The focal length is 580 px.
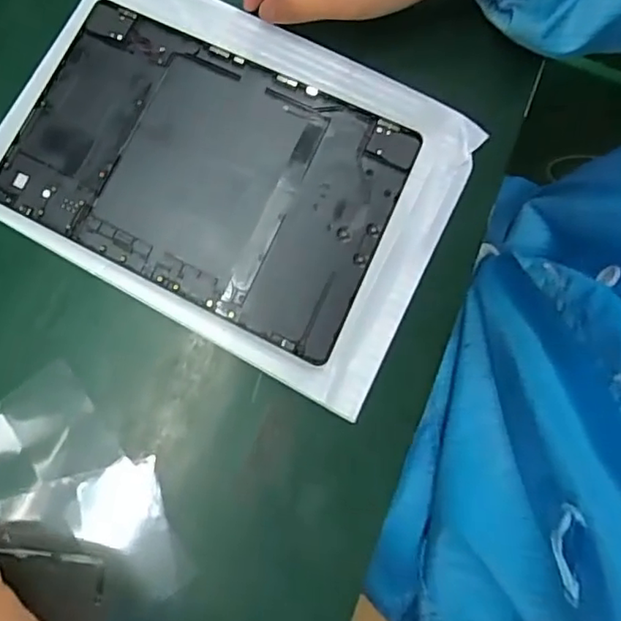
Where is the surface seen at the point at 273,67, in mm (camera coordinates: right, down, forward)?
(-24, -157, 358)

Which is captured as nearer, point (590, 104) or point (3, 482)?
point (3, 482)

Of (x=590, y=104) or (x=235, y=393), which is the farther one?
(x=590, y=104)

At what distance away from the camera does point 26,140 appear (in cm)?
34.4

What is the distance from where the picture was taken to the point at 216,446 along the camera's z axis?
35.7 cm

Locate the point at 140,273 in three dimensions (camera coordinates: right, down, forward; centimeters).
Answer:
(-10.5, -2.2, 34.9)

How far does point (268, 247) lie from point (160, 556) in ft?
0.59

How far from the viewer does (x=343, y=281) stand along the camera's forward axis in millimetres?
363

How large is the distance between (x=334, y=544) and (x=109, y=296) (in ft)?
0.61

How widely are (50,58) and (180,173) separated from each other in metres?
0.12

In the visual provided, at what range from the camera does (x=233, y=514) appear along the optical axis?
0.36 meters

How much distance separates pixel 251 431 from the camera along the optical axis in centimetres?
35.8

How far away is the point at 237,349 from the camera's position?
0.35m

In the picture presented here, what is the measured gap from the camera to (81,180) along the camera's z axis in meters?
0.35

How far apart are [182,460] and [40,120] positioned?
0.23 meters

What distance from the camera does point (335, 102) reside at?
1.190ft

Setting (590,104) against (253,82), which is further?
(590,104)

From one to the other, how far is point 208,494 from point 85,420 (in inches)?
3.22

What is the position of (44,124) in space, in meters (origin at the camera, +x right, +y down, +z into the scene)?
(-0.173, -0.119, 0.344)

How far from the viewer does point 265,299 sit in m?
0.36

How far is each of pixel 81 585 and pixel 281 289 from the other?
19.7 cm
